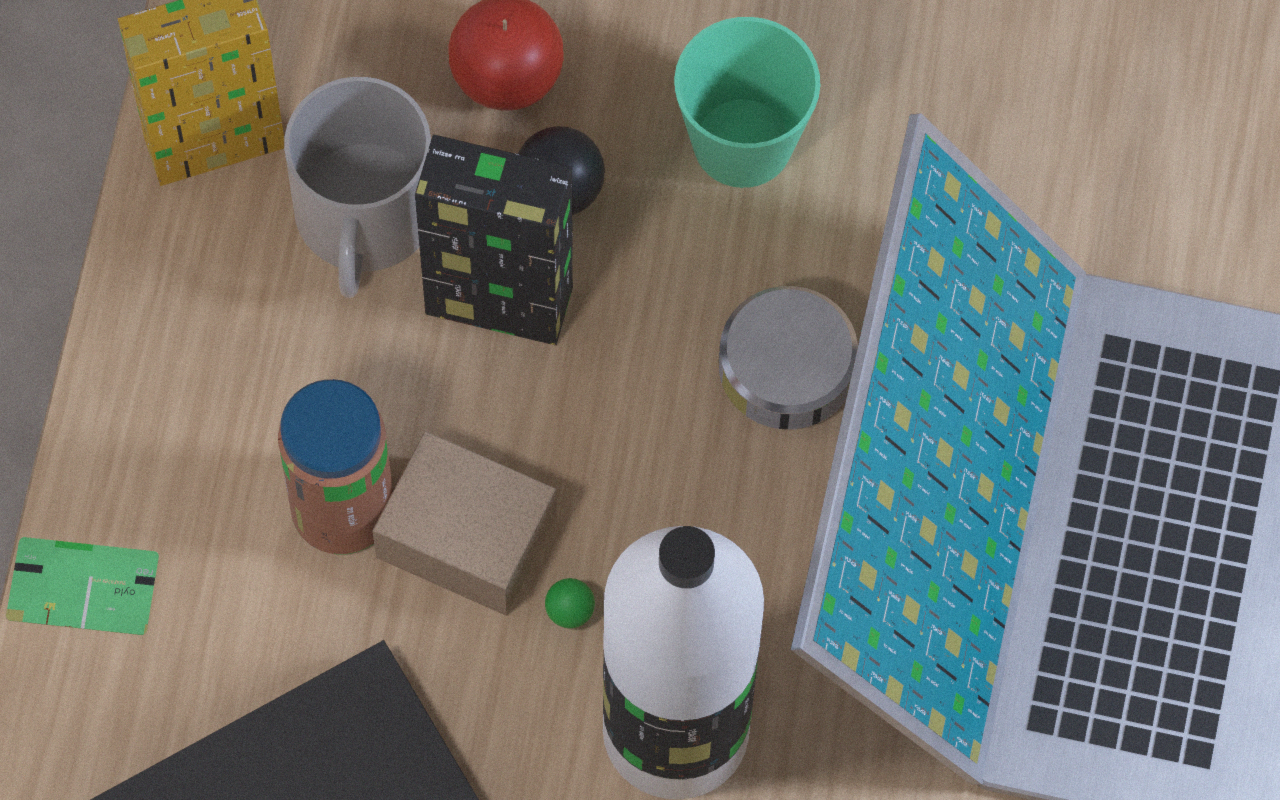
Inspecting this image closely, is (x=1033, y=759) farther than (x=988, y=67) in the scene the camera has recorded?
No

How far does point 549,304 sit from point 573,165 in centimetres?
9.9

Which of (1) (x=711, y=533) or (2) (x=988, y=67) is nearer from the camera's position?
(1) (x=711, y=533)

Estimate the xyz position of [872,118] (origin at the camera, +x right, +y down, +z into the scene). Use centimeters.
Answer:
(14.8, -17.9, 274.7)

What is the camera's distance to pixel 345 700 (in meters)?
2.56

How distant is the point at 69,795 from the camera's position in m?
2.57

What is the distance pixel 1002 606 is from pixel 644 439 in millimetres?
246

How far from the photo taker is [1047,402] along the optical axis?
2650 mm

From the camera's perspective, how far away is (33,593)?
2.62m

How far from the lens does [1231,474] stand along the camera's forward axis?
264.6cm

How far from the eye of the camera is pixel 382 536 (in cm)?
258.8

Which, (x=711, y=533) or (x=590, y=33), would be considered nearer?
(x=711, y=533)

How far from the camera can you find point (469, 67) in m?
2.70

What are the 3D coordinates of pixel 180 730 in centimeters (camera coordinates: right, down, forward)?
(-27.5, 19.8, 259.0)

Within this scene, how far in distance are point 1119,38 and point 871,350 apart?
15.26 inches

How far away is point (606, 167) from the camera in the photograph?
273.2cm

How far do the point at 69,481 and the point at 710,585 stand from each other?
507mm
